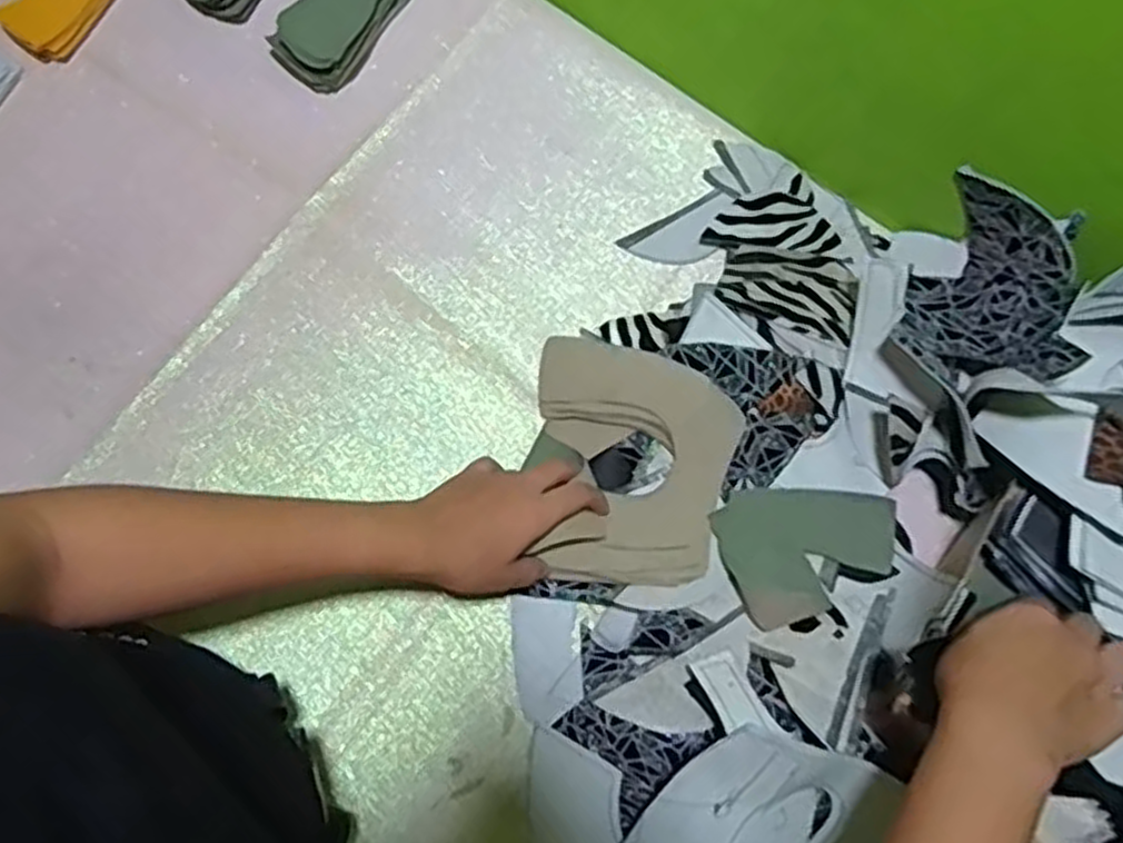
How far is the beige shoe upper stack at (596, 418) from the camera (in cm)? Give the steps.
Edges: (635, 349), (635, 584)
Physical span ~ 16.3 cm
Span in the image = 584 - 349 = 235 px
Focal length ~ 830 px
Distance from the camera = focal length * physical span / span in the image = 830 * 16.3 / 235 = 57.6 cm
